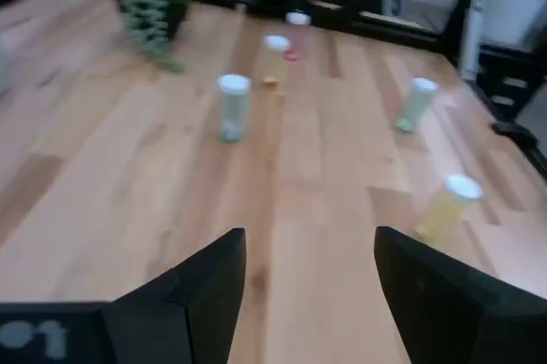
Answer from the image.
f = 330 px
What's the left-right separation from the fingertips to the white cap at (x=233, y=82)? left 6 centimetres
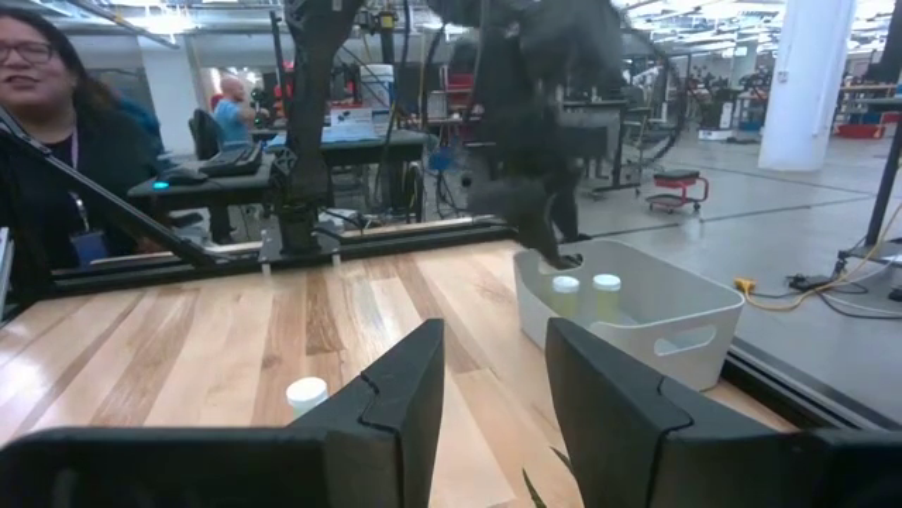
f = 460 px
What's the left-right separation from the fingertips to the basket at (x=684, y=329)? right 17 centimetres
